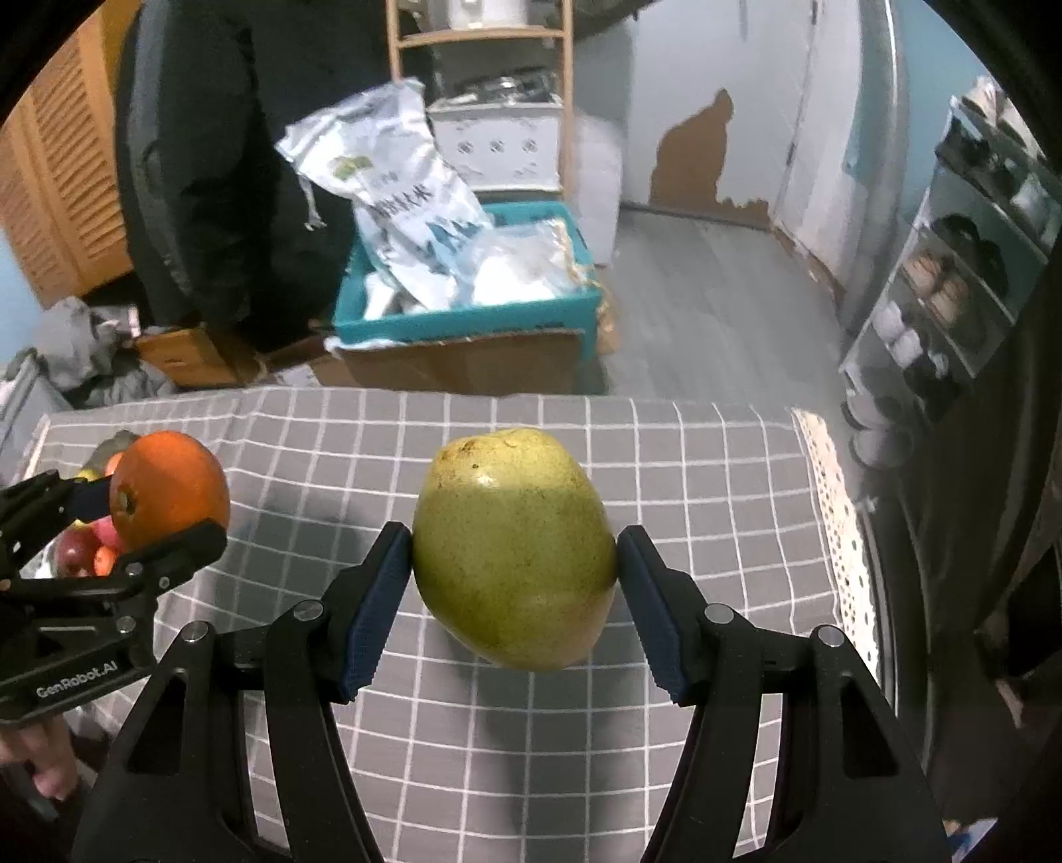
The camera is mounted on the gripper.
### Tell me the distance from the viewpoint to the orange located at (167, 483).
11.4 cm

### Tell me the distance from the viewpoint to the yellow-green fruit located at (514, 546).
9.6 cm

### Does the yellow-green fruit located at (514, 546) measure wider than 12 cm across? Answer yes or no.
no

